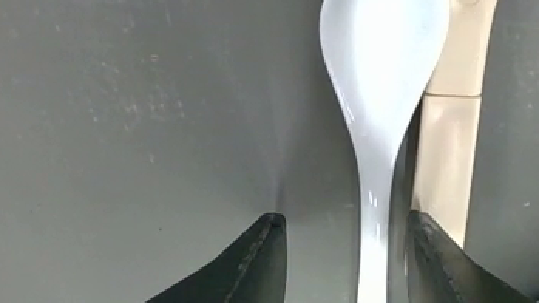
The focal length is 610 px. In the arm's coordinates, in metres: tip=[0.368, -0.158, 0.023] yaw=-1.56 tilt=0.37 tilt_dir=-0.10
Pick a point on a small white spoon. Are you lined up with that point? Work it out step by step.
Small white spoon: pixel (385, 8)
Where the gripper would land: (343, 214)
Gap right in the picture ≈ 0.009 m
Gap up in the picture ≈ 0.056 m
Picture right, in the arm's axes = (cos(yaw), sin(yaw)) = (cos(-1.56), sin(-1.56)) = (0.011, -1.000)
Picture up, in the arm's axes = (-sin(yaw), cos(yaw)) = (1.000, 0.011)
Move = gap right × picture right + gap up × picture up = 0.009 × (0.011, -1.000) + 0.056 × (1.000, 0.011) = (0.056, -0.008) m
Goal = tip + move = (0.368, -0.158) + (0.056, -0.008) = (0.424, -0.166) m
Distance to move = √(0.056² + (-0.008)²) = 0.057 m
Lined up (within 0.02 m)? 0.057 ≥ 0.02, so no
